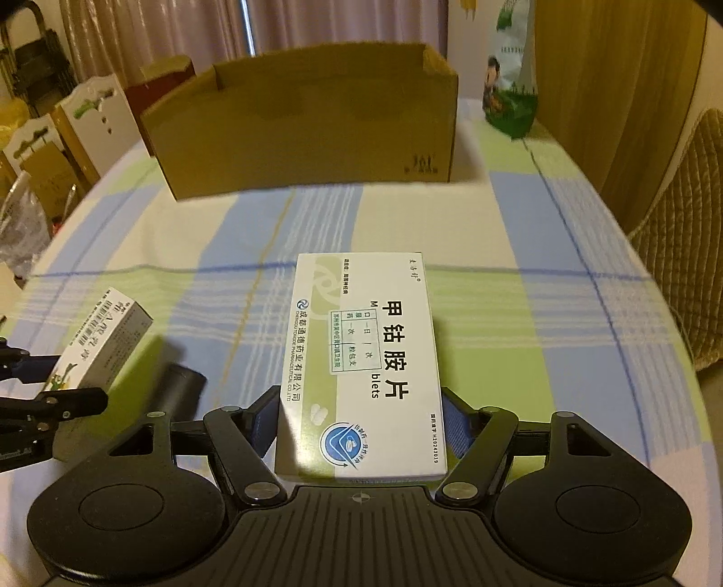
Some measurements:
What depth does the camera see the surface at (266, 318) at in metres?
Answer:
0.250 metres
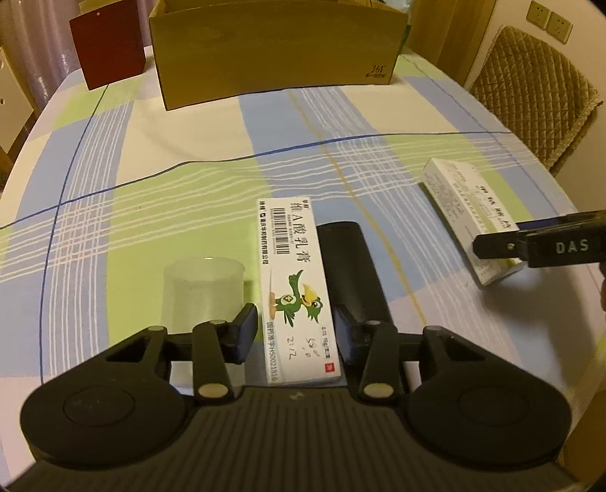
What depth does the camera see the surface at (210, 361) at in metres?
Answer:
0.073 metres
